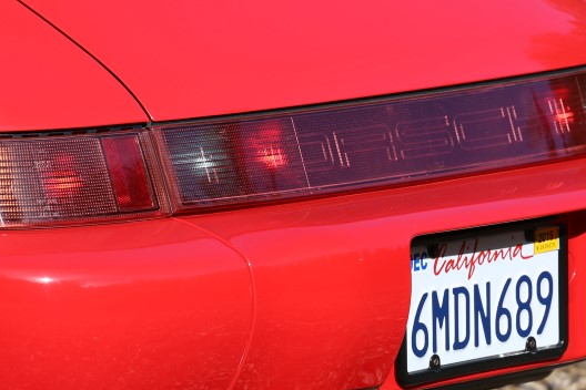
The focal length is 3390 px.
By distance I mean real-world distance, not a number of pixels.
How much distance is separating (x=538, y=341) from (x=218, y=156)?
883 millimetres

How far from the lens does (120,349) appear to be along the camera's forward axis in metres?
5.10

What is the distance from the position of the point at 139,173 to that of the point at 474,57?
83 centimetres

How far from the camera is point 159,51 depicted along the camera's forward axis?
5.47 metres

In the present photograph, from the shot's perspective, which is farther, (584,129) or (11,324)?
(584,129)

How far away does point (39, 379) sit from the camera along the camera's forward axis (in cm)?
507

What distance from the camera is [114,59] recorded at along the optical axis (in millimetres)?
5403

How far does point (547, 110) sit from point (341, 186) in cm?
61

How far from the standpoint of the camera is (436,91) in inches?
227

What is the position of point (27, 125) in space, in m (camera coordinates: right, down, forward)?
(-0.41, -0.11, 5.20)

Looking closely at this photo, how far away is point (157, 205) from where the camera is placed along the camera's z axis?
5.34 metres

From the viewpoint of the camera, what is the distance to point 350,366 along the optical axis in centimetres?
550

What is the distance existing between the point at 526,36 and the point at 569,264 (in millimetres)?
421

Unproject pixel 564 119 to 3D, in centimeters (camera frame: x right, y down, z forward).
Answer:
(49, -14, 610)

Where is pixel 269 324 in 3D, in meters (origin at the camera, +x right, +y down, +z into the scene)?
(-0.04, 0.20, 5.28)

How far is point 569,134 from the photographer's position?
6112 mm

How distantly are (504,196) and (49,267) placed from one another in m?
1.03

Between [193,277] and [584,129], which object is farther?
[584,129]

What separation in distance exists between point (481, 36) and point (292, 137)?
1.88ft

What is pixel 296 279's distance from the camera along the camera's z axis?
5291mm
